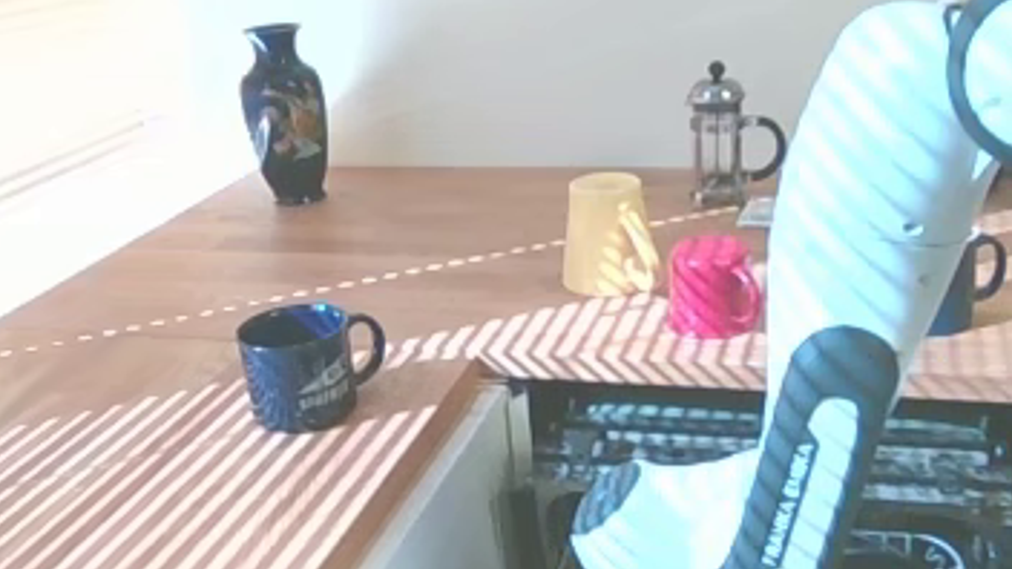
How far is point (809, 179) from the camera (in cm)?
63.2
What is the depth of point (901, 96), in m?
0.59
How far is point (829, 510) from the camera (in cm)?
64.9
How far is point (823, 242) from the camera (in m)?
0.63
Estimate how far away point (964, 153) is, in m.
0.60
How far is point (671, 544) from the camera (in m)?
0.79
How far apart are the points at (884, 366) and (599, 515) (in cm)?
24.7
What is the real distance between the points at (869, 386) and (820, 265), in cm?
7.1
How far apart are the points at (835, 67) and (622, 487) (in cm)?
32.2
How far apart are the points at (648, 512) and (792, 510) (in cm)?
14.9
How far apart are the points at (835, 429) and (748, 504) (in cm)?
7.1
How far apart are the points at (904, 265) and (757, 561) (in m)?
0.19
